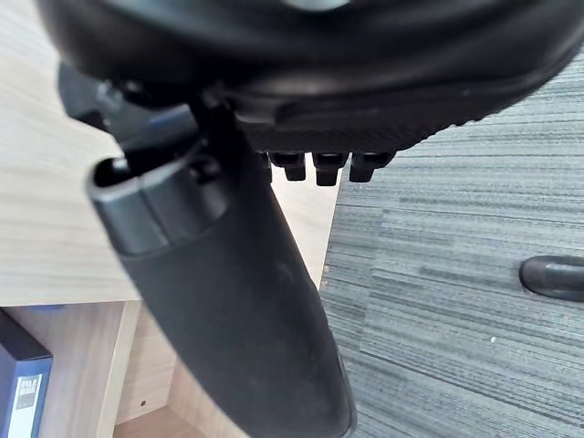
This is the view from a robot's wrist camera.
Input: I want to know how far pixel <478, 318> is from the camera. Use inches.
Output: 20.0 inches.
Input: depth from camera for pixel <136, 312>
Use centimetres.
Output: Maybe 29.4 centimetres.
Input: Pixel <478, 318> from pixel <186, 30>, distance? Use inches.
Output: About 24.4 inches, straight-line.
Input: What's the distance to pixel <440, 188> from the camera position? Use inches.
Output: Somewhere near 22.7 inches.
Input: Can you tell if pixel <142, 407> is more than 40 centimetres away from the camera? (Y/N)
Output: Y.
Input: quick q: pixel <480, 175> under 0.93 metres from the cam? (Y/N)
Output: Y.
